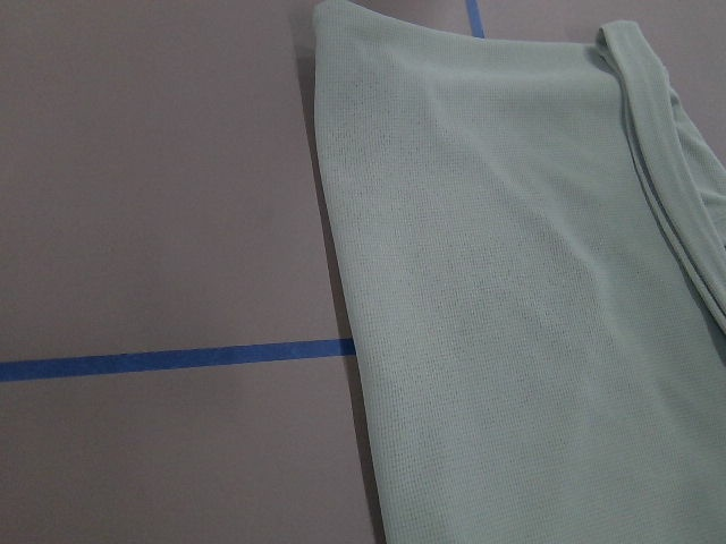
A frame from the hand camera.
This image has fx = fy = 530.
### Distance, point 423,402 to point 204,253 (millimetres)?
155 millimeters

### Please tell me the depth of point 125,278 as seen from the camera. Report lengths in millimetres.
295 millimeters

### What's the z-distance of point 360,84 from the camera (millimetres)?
372 millimeters

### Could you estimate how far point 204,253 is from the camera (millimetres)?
309 millimeters

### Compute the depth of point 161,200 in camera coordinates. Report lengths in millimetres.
314 millimeters

